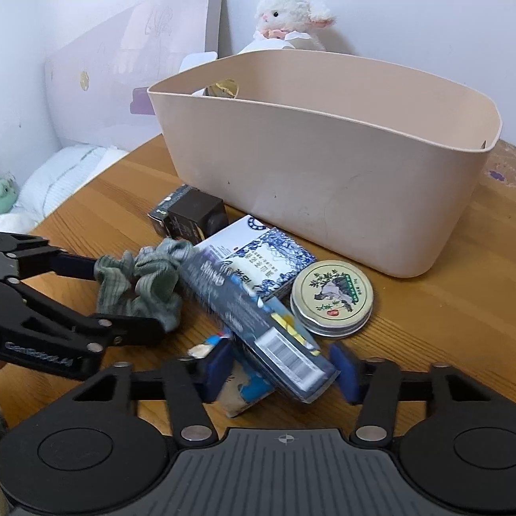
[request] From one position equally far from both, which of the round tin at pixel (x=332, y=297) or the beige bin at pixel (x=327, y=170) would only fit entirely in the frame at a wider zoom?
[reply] The beige bin
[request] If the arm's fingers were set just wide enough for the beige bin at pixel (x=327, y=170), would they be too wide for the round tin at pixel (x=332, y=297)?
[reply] Yes
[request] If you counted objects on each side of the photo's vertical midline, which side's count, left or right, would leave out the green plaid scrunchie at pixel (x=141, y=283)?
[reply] Right
